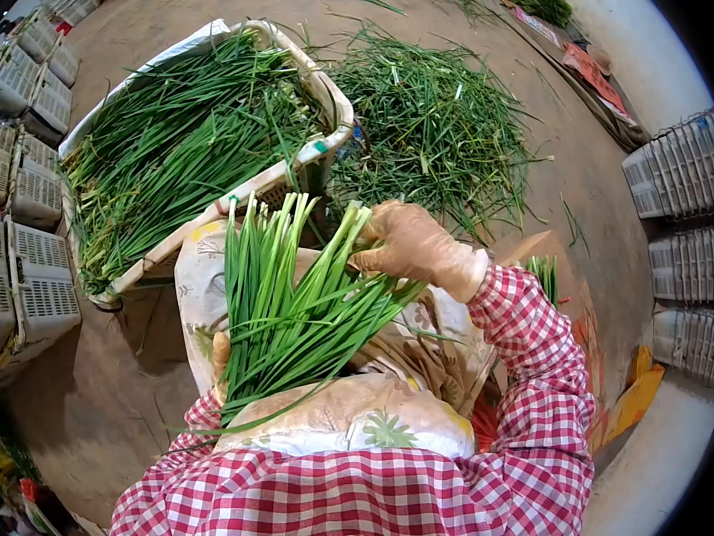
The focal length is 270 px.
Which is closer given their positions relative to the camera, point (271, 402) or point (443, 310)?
point (271, 402)

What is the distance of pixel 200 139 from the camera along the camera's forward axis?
0.46 metres

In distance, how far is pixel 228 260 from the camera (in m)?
0.32

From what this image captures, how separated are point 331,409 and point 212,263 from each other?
244mm

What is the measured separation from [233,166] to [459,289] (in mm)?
468

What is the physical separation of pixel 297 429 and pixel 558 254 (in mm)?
718

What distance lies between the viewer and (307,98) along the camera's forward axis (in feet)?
1.66

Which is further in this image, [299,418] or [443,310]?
[443,310]

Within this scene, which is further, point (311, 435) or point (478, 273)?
point (478, 273)

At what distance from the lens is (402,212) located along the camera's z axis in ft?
0.88

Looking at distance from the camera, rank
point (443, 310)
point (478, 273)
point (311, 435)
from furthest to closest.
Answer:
point (443, 310), point (478, 273), point (311, 435)

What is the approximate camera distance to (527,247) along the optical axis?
609mm

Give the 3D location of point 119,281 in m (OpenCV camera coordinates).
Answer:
(-0.456, 0.026, 0.380)

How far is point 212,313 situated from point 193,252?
0.09m

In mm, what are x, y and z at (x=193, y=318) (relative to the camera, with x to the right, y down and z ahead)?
(-226, 71, 328)

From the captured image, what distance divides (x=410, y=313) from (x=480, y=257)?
25.2 centimetres

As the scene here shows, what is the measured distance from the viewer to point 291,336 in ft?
0.94

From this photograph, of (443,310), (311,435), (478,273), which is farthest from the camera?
(443,310)

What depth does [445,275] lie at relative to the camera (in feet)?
0.79

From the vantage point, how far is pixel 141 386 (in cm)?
68.2

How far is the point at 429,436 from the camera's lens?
0.21 m

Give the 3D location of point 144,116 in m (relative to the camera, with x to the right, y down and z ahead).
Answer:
(-0.465, -0.347, 0.403)

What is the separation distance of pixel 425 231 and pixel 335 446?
0.687 feet
